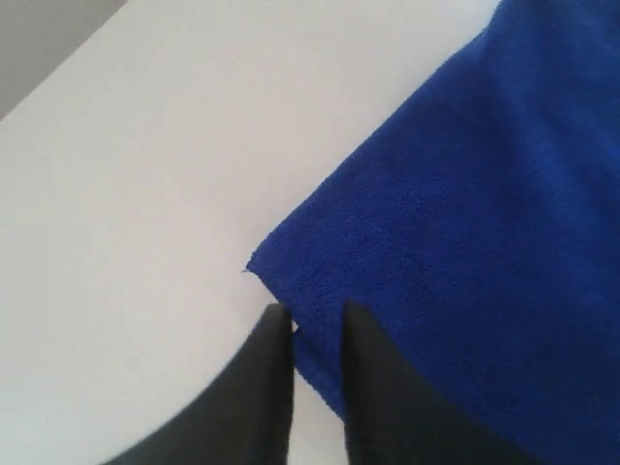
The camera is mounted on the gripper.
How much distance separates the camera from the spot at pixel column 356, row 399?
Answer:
3.4 in
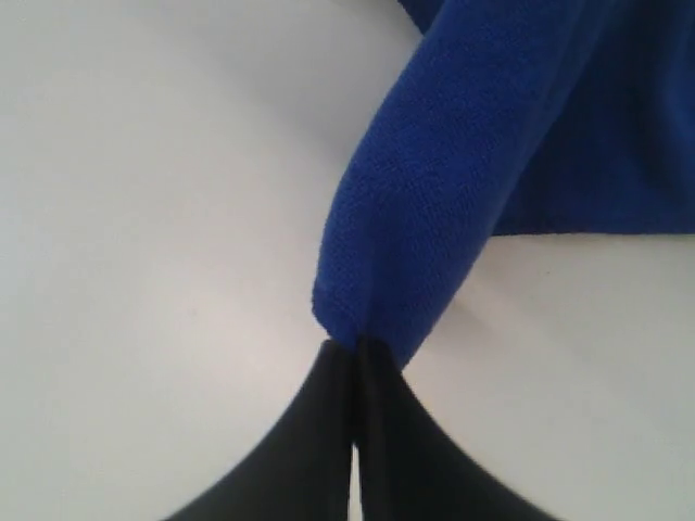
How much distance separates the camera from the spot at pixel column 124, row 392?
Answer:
9.1 in
